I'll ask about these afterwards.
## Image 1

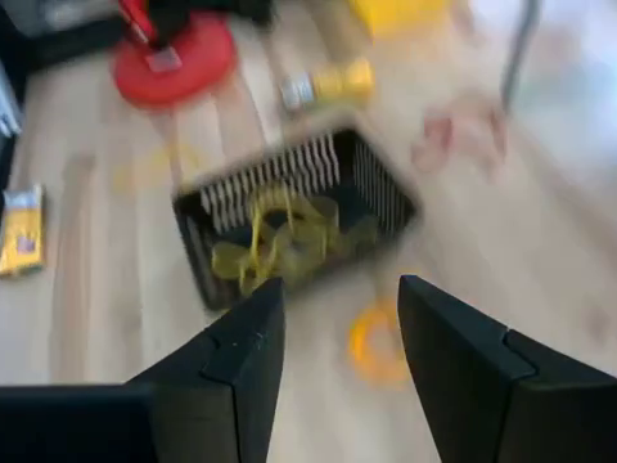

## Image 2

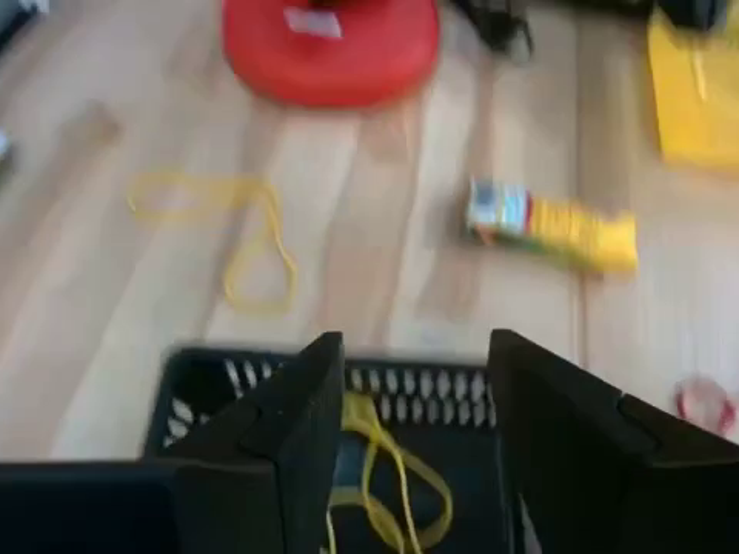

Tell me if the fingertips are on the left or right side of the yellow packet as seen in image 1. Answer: right
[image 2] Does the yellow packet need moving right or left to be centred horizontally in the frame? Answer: left
